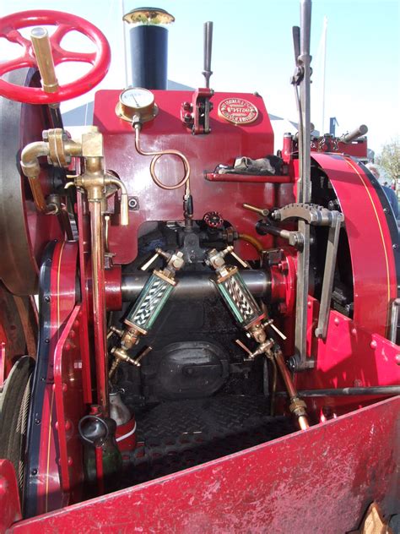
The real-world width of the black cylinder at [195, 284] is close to 0.1 metres.
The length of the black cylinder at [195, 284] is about 0.6 metres.
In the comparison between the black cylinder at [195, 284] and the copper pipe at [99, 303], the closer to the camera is the copper pipe.
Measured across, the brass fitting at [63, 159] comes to 0.3 metres.
